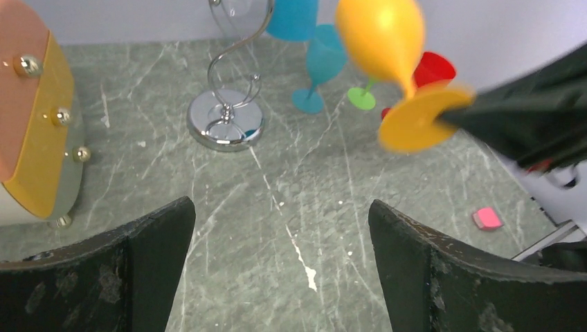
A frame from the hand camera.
Question: Find the left/right offset of the blue cup at (292, 24) relative to the tips of the gripper. Reply in plain English.
Answer: 0.002 m right to line up with the blue cup at (292, 24).

Question: Does the end effector have to travel left to line up with the cream rounded drawer box at (46, 153)?
Answer: yes

Question: Camera distance of the blue cup at (292, 24)? Reply in plain English.
Answer: About 0.456 m from the camera.

Question: How much more must the gripper move forward for its fingers to be level with the cream rounded drawer box at (46, 153)? Reply in plain English.
Answer: Approx. 0.131 m.

